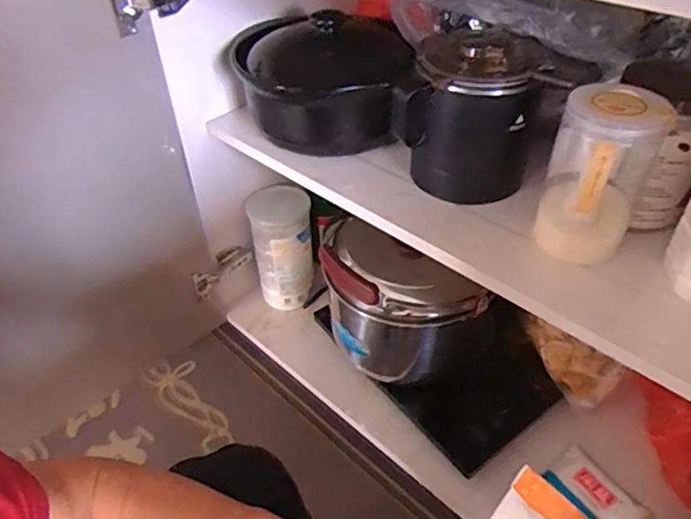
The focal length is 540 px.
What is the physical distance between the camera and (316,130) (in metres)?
0.65

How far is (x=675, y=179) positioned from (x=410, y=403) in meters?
0.47

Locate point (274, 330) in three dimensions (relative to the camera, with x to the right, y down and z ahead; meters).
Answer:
(-0.122, 0.122, 0.928)

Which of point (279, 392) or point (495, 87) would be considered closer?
point (495, 87)

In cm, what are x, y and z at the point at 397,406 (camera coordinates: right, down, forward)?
(7.8, 21.9, 80.5)

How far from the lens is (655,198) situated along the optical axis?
1.704 ft

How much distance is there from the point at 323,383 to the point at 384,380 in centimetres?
12.5

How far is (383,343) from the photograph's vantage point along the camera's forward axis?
29.70 inches

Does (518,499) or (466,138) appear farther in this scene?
(466,138)

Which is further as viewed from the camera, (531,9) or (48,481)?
(531,9)

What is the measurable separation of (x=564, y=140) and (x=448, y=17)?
0.26m

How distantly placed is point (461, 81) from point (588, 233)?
0.19 metres

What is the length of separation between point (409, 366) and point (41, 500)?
1.712ft

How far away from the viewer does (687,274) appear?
48.9 centimetres

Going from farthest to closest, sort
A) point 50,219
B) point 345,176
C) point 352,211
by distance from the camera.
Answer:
point 50,219, point 345,176, point 352,211

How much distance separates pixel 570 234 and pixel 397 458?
41.7 cm

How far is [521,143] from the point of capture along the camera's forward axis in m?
0.56

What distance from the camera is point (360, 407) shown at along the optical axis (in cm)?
80.9

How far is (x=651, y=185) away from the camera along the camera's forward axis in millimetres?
515

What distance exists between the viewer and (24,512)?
294 mm

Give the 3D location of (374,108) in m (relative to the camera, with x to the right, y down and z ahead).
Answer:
(0.033, -0.173, 0.618)

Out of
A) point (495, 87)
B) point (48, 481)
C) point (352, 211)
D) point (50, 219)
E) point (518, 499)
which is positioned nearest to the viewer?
point (518, 499)

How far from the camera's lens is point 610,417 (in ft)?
2.45
